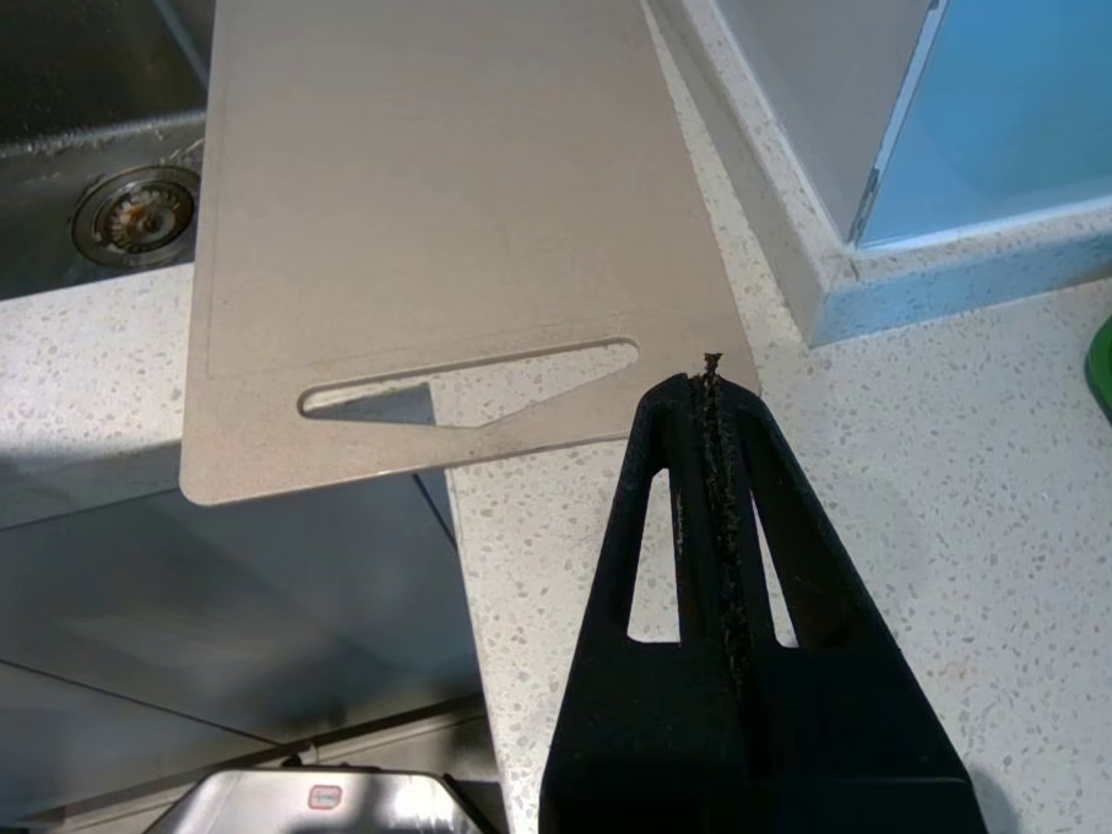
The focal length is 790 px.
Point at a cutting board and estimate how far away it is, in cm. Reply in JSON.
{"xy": [455, 221], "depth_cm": 39.3}
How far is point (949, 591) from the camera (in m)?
0.313
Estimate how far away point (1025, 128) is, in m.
0.290
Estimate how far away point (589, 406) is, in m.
0.346
